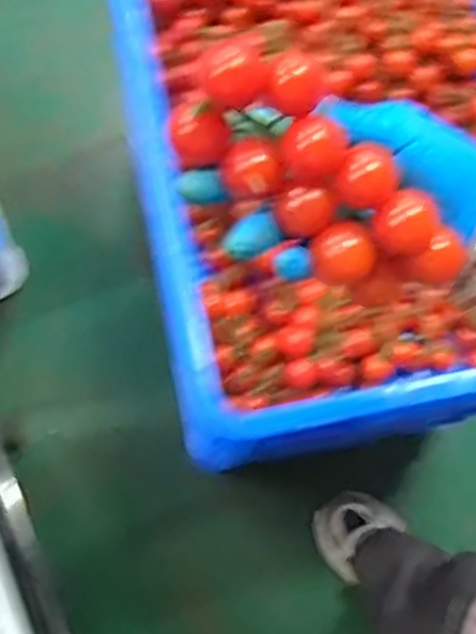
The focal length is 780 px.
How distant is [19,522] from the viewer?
3.149ft

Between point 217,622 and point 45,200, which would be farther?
point 45,200

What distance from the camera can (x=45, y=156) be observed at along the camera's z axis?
133.5 centimetres

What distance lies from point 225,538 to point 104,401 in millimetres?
266

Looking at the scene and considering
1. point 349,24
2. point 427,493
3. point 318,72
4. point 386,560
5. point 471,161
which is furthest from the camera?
point 427,493

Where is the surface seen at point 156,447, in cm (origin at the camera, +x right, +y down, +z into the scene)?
(-12.2, 19.5, 118.3)

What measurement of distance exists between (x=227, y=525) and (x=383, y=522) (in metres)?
0.22

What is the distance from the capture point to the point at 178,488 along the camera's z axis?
117.4 cm

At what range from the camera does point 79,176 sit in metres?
1.30

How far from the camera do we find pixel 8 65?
4.547 feet

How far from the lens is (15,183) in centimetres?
131.8

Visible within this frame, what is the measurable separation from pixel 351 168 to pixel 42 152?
1122 millimetres

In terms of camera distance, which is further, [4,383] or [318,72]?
[4,383]

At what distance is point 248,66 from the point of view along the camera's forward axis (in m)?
0.29

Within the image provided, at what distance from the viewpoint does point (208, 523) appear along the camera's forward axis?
1166mm

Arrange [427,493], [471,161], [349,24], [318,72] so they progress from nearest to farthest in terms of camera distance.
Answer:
[318,72], [471,161], [349,24], [427,493]

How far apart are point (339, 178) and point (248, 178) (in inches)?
1.43

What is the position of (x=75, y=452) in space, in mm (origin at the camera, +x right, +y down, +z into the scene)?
(-238, 198, 1147)

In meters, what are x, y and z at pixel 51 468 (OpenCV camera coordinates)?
(-0.268, 0.218, 1.128)

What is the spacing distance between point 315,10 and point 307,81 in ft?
1.70

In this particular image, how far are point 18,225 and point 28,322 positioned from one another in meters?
0.19

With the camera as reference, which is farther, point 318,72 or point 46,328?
point 46,328

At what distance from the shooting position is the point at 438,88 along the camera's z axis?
778mm
